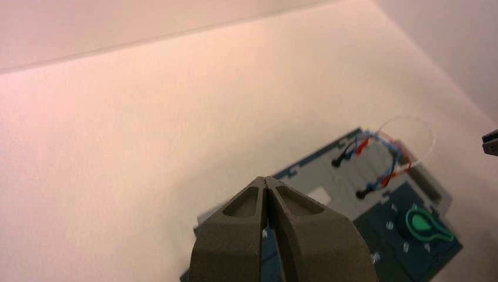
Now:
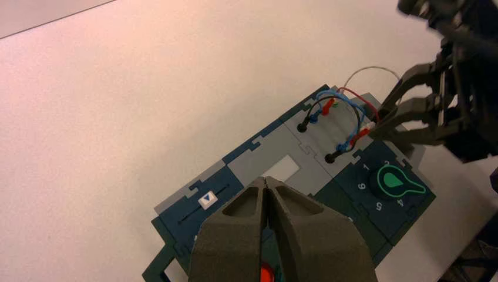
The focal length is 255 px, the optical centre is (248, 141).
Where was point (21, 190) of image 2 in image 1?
[74, 186]
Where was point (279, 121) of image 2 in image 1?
[315, 155]
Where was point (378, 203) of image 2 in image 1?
[405, 245]
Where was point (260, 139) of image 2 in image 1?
[297, 168]
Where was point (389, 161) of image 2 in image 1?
[417, 205]
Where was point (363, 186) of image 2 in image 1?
[391, 225]
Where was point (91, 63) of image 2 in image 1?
[148, 84]
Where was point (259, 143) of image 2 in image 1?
[296, 172]
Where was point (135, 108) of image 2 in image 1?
[182, 128]
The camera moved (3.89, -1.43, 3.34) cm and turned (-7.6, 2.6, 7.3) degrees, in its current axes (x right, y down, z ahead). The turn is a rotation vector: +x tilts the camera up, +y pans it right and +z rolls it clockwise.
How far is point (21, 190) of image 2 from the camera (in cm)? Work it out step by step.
Same point in image 1: (74, 186)
Lens distortion: small
Corrected for the turn = (74, 186) rotated by (7.6, -2.6, -7.3) degrees = (65, 175)
Parallax in x = 65 - 21 = 44 px
Pixels from centre = 65 - 248 = -183 px
Depth = (focal length * move right - pixels from centre * move ahead) / parallax = (255 * 3.89 - (-183) * 3.34) / 44 = (991.95 - (-611.22)) / 44 = 1603.17 / 44 = 36.4 cm
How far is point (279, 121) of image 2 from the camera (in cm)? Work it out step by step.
Same point in image 1: (315, 155)
Lens distortion: small
Corrected for the turn = (315, 155) rotated by (7.6, -2.6, -7.3) degrees = (302, 113)
Parallax in x = 302 - 279 = 23 px
Pixels from centre = 302 - 248 = 54 px
Depth = (focal length * move right - pixels from centre * move ahead) / parallax = (255 * 3.89 - 54 * 3.34) / 23 = (991.95 - 180.36) / 23 = 811.59 / 23 = 35.3 cm
